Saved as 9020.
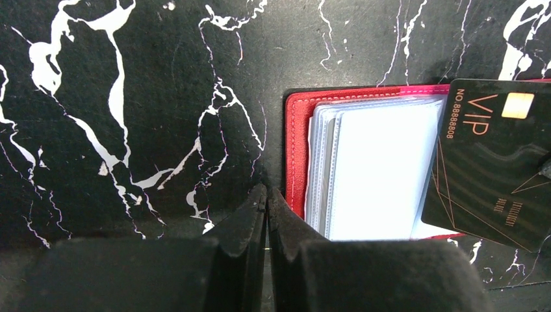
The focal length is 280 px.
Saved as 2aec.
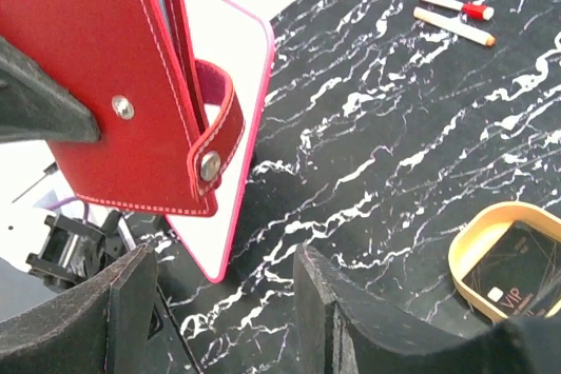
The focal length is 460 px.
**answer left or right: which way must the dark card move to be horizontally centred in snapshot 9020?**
Left

